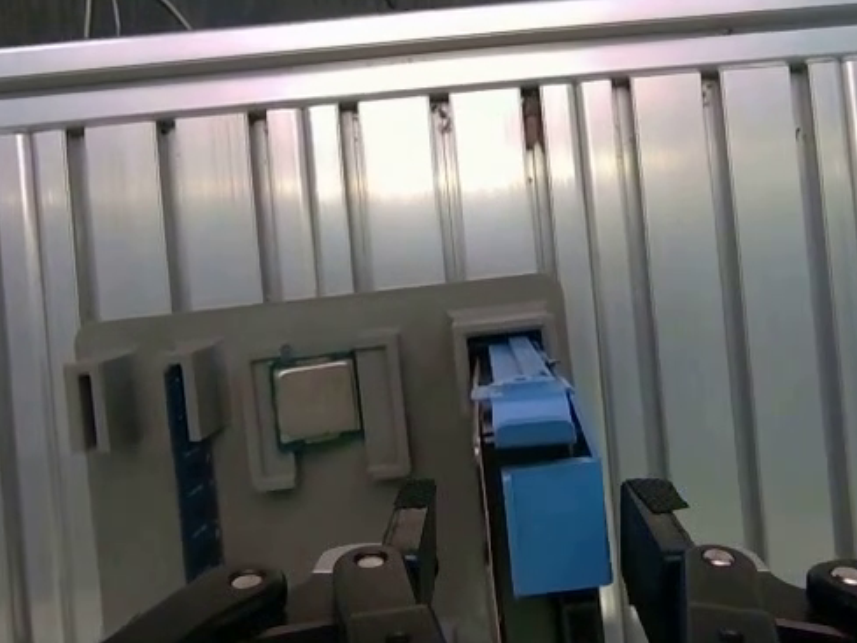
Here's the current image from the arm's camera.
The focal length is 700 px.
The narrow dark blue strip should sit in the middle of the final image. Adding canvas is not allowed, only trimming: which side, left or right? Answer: right
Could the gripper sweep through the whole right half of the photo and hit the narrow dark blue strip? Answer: no
